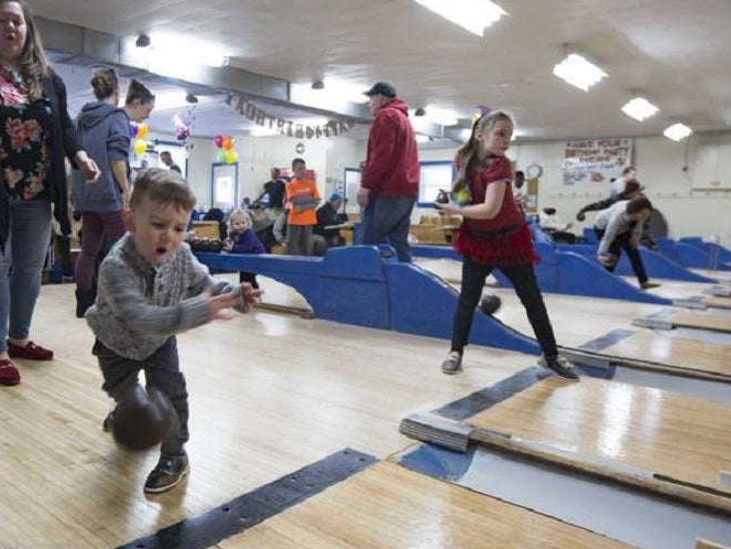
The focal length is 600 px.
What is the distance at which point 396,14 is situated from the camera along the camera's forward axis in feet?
21.3

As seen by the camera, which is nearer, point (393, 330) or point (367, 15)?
point (393, 330)

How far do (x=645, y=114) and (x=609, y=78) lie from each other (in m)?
2.46

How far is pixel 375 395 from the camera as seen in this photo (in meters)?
2.49

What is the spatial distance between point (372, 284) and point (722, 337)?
2395 mm

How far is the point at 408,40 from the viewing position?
7.42m

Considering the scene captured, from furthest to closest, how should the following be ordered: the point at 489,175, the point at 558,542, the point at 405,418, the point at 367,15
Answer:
the point at 367,15 → the point at 489,175 → the point at 405,418 → the point at 558,542

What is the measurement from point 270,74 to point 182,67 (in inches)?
63.9

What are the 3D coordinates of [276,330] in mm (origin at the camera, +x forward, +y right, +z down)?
(3783, -573, 356)

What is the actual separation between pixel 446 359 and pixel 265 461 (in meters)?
1.44

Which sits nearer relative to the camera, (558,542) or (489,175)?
(558,542)

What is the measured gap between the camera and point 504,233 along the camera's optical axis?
2914mm

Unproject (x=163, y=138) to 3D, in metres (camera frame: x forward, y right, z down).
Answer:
(16.02, -5.60, -3.76)

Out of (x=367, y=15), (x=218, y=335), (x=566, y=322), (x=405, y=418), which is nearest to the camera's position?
(x=405, y=418)

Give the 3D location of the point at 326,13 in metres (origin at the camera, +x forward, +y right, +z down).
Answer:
(6.48, -0.44, -2.82)

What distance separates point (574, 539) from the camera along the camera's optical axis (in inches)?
57.5

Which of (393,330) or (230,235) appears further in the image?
(230,235)

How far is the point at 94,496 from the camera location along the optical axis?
1473mm

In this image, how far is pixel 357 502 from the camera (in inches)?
60.7

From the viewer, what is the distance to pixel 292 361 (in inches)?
118

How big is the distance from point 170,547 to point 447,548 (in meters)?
0.62

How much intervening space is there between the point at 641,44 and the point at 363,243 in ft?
17.3

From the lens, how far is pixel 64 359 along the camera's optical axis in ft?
8.94
